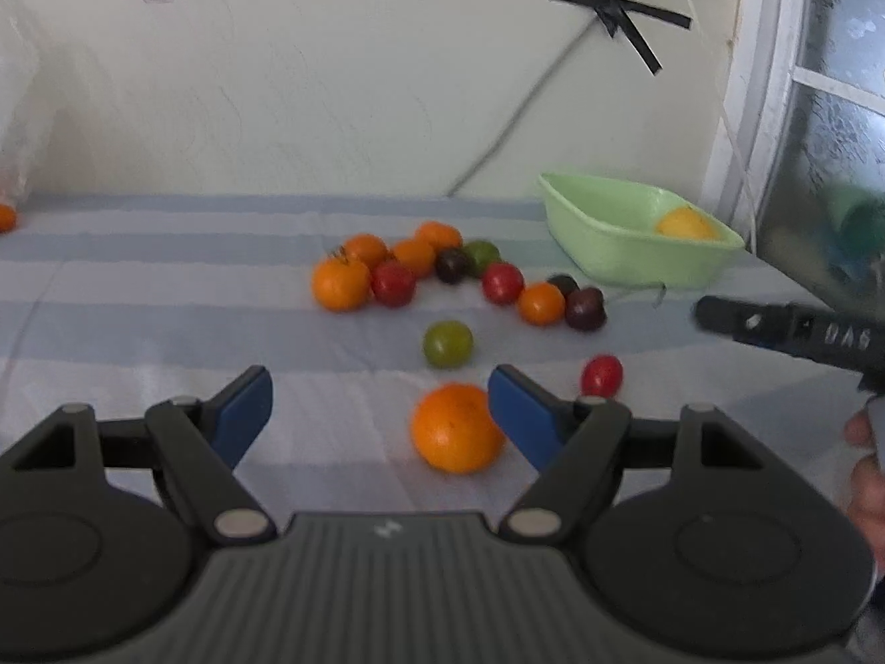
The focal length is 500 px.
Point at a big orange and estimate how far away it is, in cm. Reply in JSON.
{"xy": [456, 427], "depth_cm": 19.3}
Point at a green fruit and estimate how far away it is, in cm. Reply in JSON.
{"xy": [448, 344], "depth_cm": 25.9}
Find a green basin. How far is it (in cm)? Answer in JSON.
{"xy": [635, 238], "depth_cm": 34.0}
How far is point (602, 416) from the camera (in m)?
0.09
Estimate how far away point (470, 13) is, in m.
0.47
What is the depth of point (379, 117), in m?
0.51
